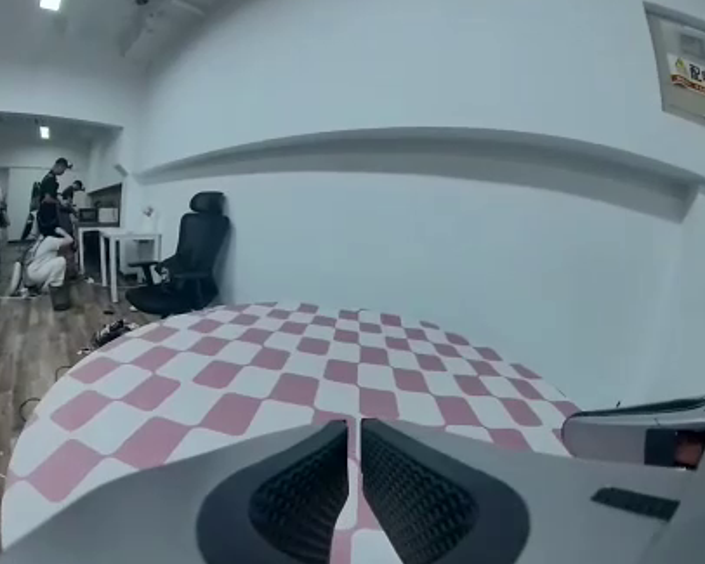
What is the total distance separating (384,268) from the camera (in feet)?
4.138

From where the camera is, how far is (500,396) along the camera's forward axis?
46.0cm

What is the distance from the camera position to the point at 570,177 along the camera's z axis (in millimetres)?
824

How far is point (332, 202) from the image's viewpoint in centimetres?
137.7

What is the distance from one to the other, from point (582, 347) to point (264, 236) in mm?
1798

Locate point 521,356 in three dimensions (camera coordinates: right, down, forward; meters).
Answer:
(0.720, 0.308, 0.973)

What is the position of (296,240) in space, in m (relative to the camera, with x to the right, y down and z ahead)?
(-0.333, -0.249, 1.524)

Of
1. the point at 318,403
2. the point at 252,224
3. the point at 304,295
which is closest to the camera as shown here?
the point at 318,403

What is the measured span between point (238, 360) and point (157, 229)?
3010 millimetres

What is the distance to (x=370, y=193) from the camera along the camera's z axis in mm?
1263

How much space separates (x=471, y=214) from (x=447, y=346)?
0.625m

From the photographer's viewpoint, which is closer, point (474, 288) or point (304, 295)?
point (474, 288)

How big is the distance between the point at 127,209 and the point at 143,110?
4.405 feet

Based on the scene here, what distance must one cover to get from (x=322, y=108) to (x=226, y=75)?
42.66 inches

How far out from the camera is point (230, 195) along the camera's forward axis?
1.812 m

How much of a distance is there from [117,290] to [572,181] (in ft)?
13.107

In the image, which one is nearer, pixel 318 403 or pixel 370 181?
pixel 318 403

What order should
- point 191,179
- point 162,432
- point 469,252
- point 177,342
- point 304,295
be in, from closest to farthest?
point 162,432 → point 177,342 → point 469,252 → point 304,295 → point 191,179

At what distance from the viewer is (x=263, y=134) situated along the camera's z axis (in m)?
1.394

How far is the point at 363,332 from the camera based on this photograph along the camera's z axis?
2.342 feet

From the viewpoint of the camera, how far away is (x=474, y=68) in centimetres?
82.7

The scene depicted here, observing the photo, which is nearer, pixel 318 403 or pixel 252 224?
pixel 318 403

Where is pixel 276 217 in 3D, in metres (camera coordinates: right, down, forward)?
(-0.470, -0.406, 1.587)
